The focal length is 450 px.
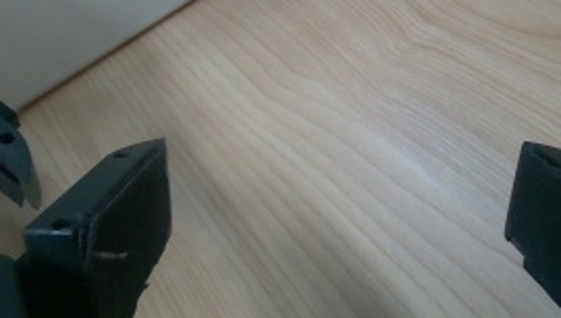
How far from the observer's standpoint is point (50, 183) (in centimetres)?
21.8

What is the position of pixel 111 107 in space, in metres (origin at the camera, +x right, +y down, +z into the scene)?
(-0.088, -0.027, 0.238)

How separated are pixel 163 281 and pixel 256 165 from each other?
0.060 meters

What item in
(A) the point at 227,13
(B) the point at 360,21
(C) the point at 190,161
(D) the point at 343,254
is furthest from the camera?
(A) the point at 227,13

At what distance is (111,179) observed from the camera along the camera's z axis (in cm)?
6.8

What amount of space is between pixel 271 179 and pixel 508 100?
0.338 feet

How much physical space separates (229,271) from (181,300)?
0.80 inches

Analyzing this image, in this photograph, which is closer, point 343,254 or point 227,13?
point 343,254

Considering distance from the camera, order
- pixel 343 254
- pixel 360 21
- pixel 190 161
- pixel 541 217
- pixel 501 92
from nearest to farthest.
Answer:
pixel 541 217
pixel 343 254
pixel 501 92
pixel 190 161
pixel 360 21

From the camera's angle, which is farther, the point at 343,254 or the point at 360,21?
the point at 360,21

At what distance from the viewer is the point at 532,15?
20.3 cm

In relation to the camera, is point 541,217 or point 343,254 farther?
point 343,254

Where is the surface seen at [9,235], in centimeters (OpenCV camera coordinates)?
(-12.1, 3.4, 20.5)

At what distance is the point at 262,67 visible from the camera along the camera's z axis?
0.746ft

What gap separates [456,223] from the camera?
15.9 centimetres

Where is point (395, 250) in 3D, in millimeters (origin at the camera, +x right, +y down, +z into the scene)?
(41, 32, 159)

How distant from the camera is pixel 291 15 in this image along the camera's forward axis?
244 mm

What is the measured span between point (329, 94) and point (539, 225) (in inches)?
5.13

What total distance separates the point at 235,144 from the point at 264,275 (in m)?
0.063

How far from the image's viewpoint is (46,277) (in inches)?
2.21

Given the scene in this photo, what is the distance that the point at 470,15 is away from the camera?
213 millimetres

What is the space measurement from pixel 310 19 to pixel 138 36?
10.4cm

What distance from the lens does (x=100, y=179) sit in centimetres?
6.9
